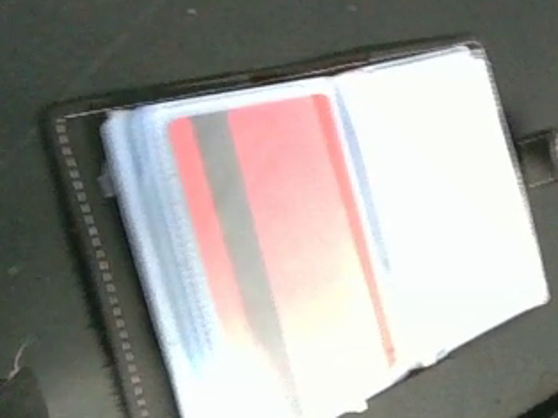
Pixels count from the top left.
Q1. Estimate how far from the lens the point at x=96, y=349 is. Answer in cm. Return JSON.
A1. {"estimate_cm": 18.1}

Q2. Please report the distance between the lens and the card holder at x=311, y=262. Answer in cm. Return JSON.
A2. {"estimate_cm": 19.7}

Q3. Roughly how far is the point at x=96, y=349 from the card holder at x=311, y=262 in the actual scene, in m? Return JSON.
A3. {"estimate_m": 0.060}

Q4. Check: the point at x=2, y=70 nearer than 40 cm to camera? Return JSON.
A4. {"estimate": true}

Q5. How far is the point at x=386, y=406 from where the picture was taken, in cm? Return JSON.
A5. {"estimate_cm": 21.8}

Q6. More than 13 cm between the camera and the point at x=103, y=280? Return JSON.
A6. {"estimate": true}

